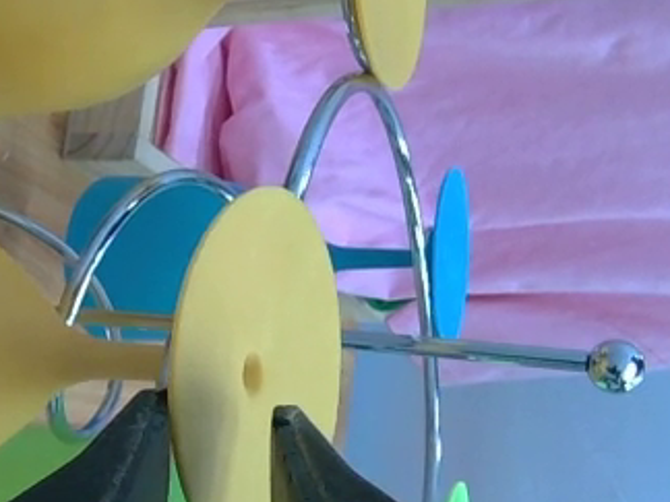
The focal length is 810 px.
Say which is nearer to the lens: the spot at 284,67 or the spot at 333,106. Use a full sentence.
Depth-wise, of the spot at 284,67 and the spot at 333,106, the nearer is the spot at 333,106.
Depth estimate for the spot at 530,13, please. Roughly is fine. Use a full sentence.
Judging by eye, the spot at 530,13 is 592 mm from the camera.
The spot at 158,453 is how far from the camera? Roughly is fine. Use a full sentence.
From where the picture was taken, the spot at 158,453 is about 120 mm away.
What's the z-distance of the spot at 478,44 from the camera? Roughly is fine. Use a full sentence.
The scene depth at the spot at 478,44 is 609 mm.
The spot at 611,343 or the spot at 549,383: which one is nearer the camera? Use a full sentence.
Of the spot at 611,343 and the spot at 549,383, the one in front from the camera's view is the spot at 611,343.
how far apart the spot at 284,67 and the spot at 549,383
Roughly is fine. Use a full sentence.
The estimated distance from the spot at 549,383 to the spot at 284,67 is 577 mm.
